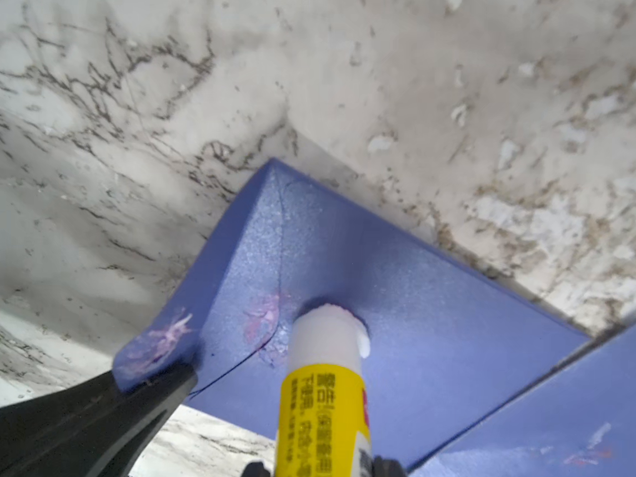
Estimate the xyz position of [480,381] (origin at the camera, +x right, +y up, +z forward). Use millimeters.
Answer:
(57, -47, 127)

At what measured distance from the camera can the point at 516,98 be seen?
9.6 cm

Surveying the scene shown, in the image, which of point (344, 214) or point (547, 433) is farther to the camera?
point (547, 433)

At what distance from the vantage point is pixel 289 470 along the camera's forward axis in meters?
0.068

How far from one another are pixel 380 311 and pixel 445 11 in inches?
2.97

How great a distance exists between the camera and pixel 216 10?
10.0 cm

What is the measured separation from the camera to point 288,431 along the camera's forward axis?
7.6 centimetres

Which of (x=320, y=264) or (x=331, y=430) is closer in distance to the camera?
(x=331, y=430)

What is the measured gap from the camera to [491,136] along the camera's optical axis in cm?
10.1

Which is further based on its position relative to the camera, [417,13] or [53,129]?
[53,129]

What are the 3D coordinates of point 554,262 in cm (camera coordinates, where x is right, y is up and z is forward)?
(7.0, -0.7, 11.1)

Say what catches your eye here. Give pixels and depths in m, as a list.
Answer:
- blue envelope (412, 335): 0.120 m
- yellow glue stick (319, 403): 0.078 m

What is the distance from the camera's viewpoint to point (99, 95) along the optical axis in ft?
0.379

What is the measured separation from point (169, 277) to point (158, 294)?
0.41 inches

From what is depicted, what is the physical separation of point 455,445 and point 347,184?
10.6cm

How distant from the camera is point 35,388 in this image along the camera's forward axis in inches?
7.48

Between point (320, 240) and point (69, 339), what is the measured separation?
135mm

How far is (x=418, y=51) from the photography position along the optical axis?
0.096 m
